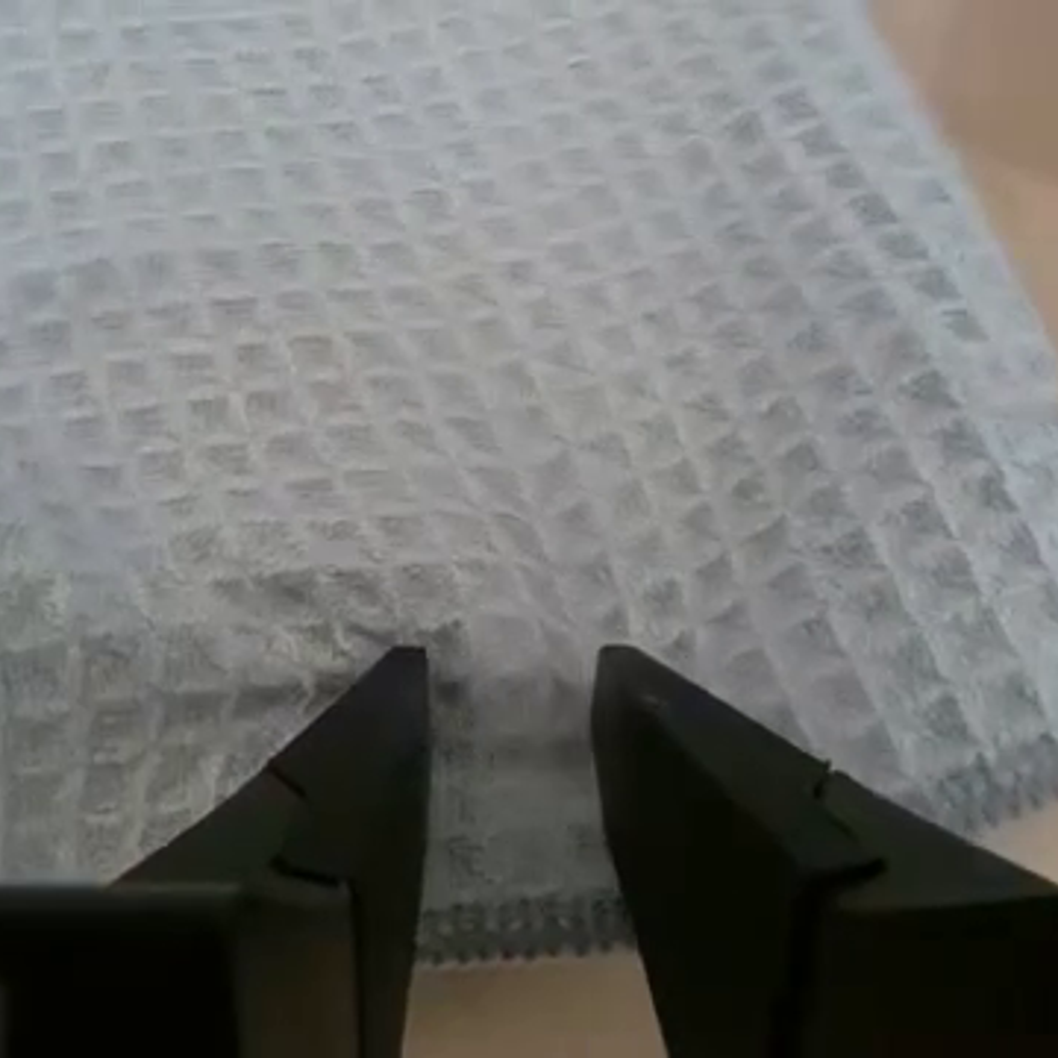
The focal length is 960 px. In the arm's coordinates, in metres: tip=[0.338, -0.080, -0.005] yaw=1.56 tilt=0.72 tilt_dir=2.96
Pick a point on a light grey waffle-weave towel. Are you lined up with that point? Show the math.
Light grey waffle-weave towel: at (189, 348)
Spot straight below the gripper: (497, 704)
Error right in the image ≈ -0.038 m
Error up in the image ≈ 0.045 m
Image right, in the arm's axes = (cos(yaw), sin(yaw)) = (cos(1.56), sin(1.56)) = (0.011, 1.000)
Image up, in the arm's axes = (-sin(yaw), cos(yaw)) = (-1.000, 0.011)
Move = error right × image right + error up × image up = -0.038 × (0.011, 1.000) + 0.045 × (-1.000, 0.011) = (-0.045, -0.038) m
Goal = tip + move = (0.338, -0.080) + (-0.045, -0.038) = (0.293, -0.118) m
Length of the move = √((-0.045)² + (-0.038)²) = 0.059 m
Lined up (within 0.02 m)? 0.059 ≥ 0.02, so no
